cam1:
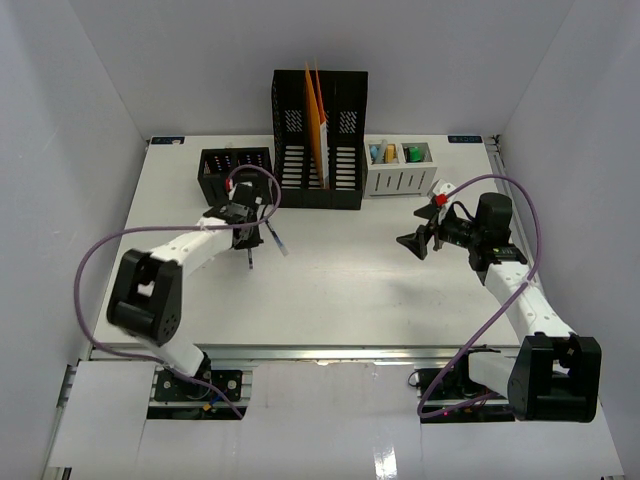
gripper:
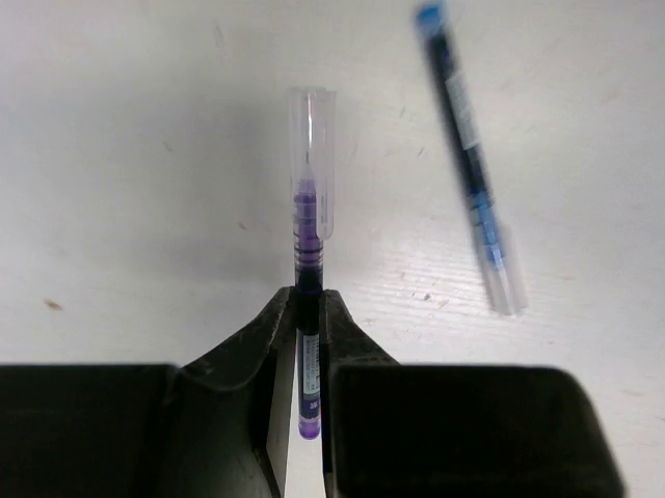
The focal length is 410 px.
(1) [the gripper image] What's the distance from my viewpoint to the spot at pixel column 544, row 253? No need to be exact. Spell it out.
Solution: Eight inches
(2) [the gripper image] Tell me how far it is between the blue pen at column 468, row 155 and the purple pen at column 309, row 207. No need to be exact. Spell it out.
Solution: Three inches
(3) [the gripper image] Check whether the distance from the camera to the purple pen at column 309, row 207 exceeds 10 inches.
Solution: No
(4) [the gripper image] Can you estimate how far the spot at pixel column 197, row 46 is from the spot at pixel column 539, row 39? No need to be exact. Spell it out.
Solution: Six inches
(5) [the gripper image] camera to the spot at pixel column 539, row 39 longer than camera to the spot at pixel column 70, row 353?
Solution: No
